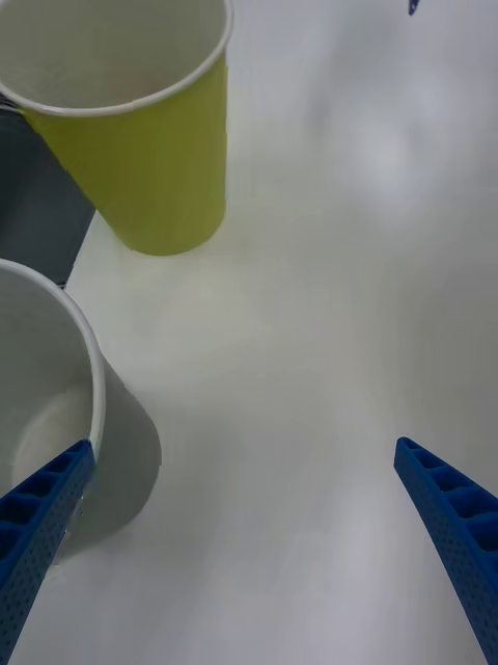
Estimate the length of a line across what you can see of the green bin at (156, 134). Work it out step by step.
Real span ≈ 17.8 cm
Edges: (32, 127), (225, 127)
Span in pixels = 225 − 32 = 193 px
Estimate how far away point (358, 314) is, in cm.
47.5
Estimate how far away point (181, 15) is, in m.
0.394
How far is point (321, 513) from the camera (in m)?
0.397
